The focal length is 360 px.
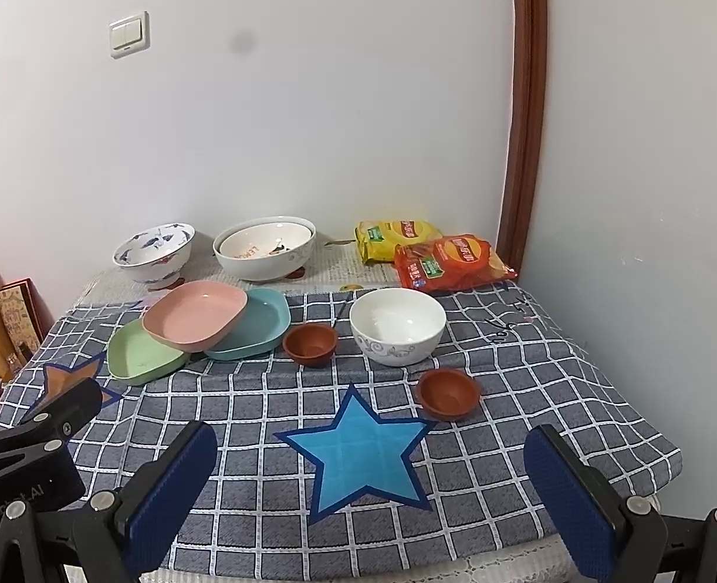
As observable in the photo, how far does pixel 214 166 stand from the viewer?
67.9 cm

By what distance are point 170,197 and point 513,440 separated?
2.524 feet

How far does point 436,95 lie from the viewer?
65.6cm

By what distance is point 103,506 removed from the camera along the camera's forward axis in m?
0.059

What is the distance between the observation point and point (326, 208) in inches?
29.83

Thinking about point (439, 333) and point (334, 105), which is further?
point (334, 105)

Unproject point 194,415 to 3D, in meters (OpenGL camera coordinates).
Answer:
(-0.201, -0.147, -0.390)

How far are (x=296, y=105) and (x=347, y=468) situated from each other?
0.637 meters

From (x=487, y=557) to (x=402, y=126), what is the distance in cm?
72.6

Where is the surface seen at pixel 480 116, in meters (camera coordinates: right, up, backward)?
(0.256, 0.381, -0.684)

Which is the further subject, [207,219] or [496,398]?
[207,219]

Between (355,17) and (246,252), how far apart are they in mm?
526

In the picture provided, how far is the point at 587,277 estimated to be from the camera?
0.570 meters

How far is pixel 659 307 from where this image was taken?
0.396 meters

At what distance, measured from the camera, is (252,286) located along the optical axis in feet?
2.094

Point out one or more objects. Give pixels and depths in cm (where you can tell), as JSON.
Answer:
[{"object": "green plate", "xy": [144, 358], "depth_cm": 47.1}, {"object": "blue-patterned bowl", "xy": [156, 252]}, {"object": "pink plate", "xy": [195, 313], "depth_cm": 50.4}, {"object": "big white bowl", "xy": [266, 246], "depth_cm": 73.0}, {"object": "teal plate", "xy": [256, 327], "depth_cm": 53.1}]

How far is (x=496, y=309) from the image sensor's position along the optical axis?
1.819 feet

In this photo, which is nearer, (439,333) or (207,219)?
(439,333)
